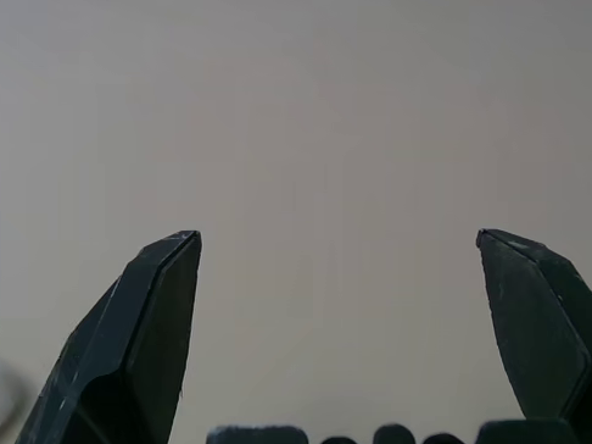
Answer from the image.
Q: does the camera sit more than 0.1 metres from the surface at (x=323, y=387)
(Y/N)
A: Y
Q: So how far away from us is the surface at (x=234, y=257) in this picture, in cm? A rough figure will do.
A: 30 centimetres
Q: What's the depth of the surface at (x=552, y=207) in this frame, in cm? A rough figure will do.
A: 34 centimetres
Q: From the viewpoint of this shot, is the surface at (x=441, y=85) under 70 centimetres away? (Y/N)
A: Y
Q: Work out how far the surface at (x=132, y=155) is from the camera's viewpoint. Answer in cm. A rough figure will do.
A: 38 centimetres
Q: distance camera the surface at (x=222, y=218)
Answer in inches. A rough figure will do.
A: 13 inches
